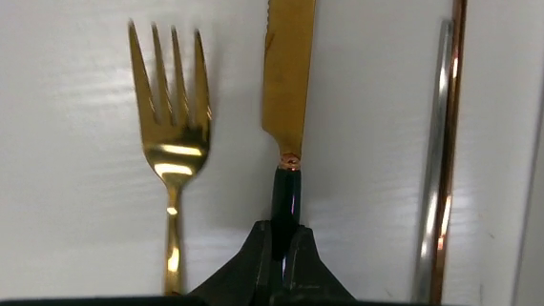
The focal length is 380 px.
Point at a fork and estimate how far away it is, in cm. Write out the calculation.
Location: (176, 132)
Edge pixels: (146, 159), (208, 152)
Apparent size = √((208 − 146)² + (159 − 152)²) = 62 px
True size ≈ 2.2 cm
Depth = focal length × true size ÷ apparent size = 380 × 2.2 ÷ 62 = 13.5 cm
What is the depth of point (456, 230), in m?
0.161
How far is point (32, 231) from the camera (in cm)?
14.2
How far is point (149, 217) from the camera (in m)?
0.145
